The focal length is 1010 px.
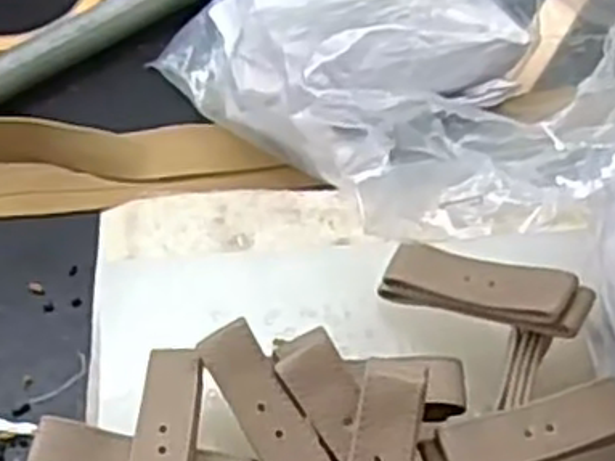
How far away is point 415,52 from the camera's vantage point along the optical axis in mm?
423

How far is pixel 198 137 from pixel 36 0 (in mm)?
129

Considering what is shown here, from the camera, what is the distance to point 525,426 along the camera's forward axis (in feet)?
0.95

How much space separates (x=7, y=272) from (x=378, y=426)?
19.2 cm

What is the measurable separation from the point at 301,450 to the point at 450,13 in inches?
8.79

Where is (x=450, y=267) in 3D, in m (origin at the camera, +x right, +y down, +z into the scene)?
(0.045, 0.012, 0.332)

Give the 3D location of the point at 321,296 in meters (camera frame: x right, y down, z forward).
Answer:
(0.004, 0.022, 0.346)

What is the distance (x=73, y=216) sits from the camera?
423 millimetres

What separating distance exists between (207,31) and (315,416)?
21.7 centimetres

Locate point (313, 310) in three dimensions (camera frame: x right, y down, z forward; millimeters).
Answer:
(2, 27, 342)

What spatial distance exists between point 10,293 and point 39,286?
0.039 ft

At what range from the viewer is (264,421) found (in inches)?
11.67

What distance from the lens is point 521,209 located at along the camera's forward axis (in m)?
0.30

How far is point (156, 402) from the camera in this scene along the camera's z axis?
0.30 m

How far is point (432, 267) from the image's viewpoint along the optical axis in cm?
33.3

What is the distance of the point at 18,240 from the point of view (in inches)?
16.32

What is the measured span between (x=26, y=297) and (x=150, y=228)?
60mm

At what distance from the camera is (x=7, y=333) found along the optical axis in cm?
38.7
